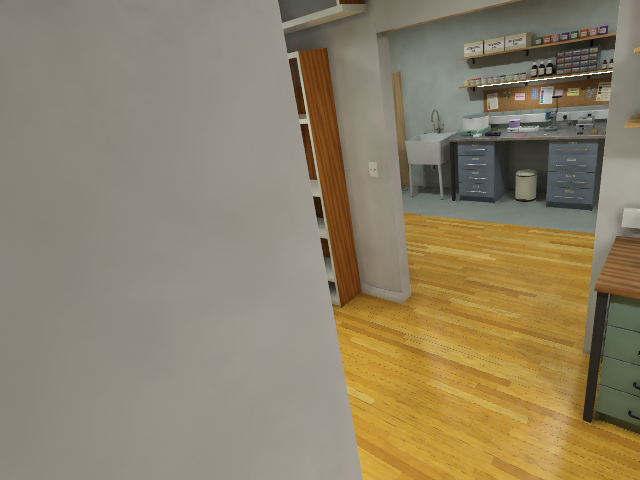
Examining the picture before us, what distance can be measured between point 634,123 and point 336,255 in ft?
7.162

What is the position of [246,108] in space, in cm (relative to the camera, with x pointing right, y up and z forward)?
(-9.1, 16.3, 49.5)

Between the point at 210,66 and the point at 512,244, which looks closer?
the point at 210,66

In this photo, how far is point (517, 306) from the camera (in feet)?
10.547

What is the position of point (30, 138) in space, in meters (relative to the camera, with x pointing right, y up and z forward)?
(-0.244, 0.086, 0.338)

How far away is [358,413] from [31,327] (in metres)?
2.400

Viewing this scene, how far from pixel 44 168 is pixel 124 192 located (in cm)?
7.0

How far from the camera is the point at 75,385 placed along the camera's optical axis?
0.392 metres

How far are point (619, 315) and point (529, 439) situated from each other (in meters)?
0.810

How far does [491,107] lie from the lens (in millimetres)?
5425

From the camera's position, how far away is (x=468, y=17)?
204.60 inches

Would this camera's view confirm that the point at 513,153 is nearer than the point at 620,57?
No

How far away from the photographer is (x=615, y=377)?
1992 millimetres

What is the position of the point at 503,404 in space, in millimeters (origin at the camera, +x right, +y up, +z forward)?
(1085, -973, 2369)

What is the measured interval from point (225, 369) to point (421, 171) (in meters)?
6.380

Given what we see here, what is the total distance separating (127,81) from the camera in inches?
15.29

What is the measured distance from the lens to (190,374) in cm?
48.9

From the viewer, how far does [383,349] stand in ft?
9.842

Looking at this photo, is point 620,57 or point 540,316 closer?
point 620,57

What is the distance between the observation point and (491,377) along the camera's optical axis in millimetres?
2576

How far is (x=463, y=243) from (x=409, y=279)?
95.1 cm

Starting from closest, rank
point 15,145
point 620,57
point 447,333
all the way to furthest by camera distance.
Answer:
1. point 15,145
2. point 620,57
3. point 447,333

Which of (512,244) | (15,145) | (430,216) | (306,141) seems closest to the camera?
(15,145)
